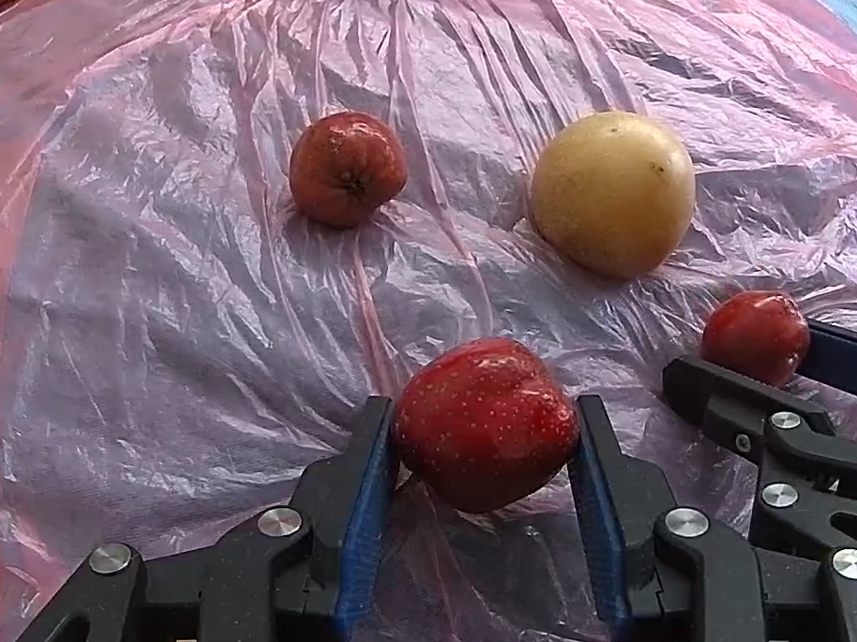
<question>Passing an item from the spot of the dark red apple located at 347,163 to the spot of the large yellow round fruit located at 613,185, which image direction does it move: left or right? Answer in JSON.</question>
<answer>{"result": "right"}</answer>
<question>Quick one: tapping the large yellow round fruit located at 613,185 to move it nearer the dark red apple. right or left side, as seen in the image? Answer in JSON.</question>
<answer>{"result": "right"}</answer>
